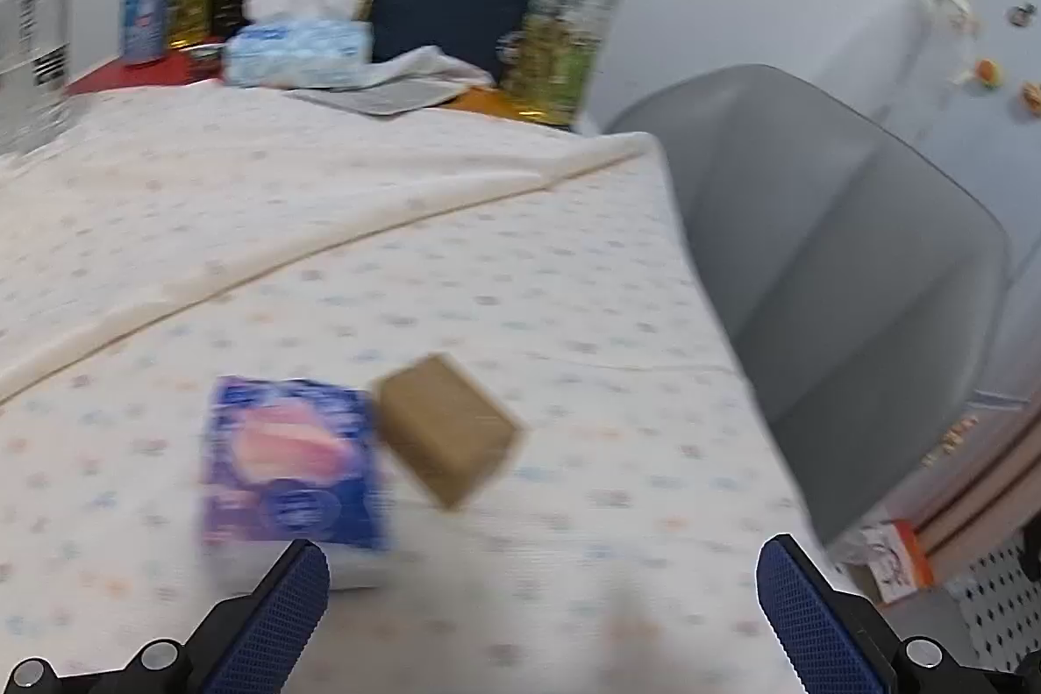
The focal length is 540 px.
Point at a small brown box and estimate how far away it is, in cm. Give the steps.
Pixel: (449, 427)
Edges: (401, 462), (480, 387)
Span in the image = sqrt((480 - 401)^2 + (462 - 387)^2) = 109 px
Real span: about 3.8 cm
Depth = focal length * real span / span in the image = 540 * 3.8 / 109 = 18.8 cm
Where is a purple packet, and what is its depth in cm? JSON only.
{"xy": [291, 471], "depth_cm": 14.9}
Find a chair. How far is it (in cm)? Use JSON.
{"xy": [830, 243], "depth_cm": 48.4}
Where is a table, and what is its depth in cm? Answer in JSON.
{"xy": [103, 252], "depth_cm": 21.0}
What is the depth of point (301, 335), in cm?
21.8
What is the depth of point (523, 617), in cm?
16.3
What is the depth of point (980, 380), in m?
0.349
